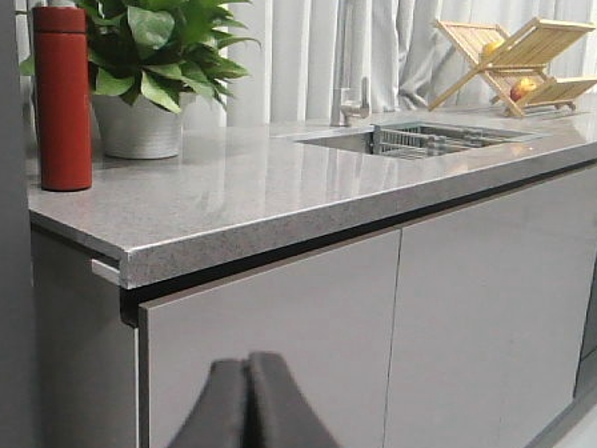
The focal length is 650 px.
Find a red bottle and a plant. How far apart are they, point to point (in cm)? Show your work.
Red bottle: at (59, 26), depth: about 86.0 cm
Plant: at (159, 34), depth: about 105.6 cm
Gap across the image: about 11.3 cm
Depth gap = 105.6 - 86.0 = 19.6 cm
Straight-line distance = sqrt(gap across the image^2 + depth gap^2) = sqrt(11.3^2 + 19.6^2) = 22.6 cm
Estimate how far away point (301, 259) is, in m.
0.88
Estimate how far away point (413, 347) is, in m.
1.14
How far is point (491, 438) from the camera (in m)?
1.48
